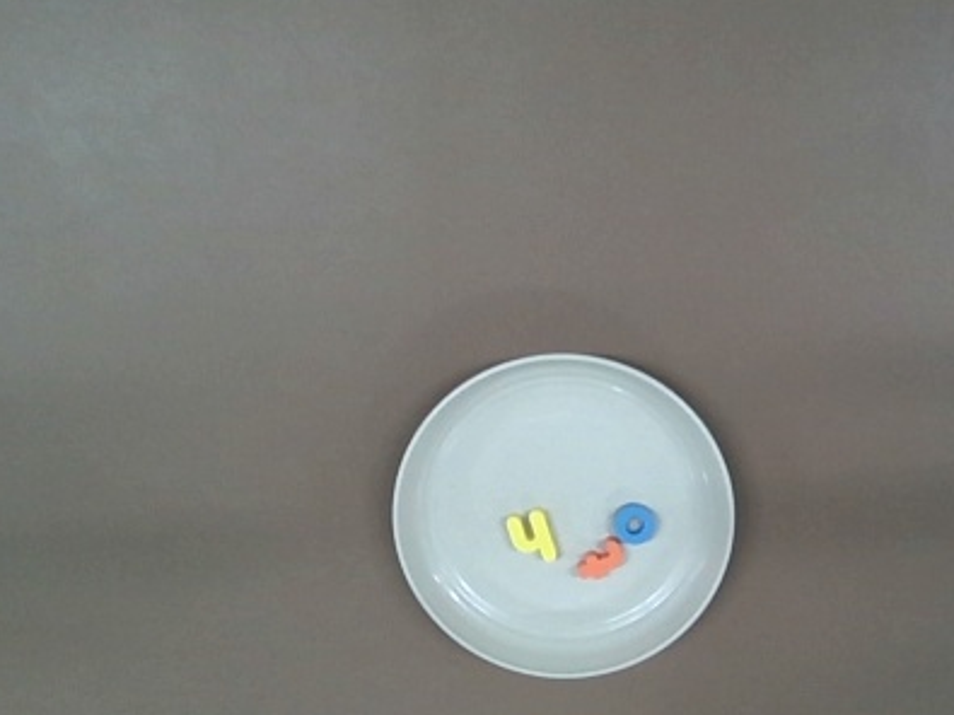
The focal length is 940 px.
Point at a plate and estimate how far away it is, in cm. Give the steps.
Pixel: (566, 498)
Endpoints: (394, 516), (733, 516)
Span in pixels = 733 − 394 = 339 px
Real span ≈ 19.8 cm
Depth = focal length × real span ÷ span in pixels = 940 × 19.8 ÷ 339 = 54.9 cm
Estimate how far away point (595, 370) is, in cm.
53.7
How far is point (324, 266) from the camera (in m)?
0.537
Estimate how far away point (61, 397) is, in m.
0.551
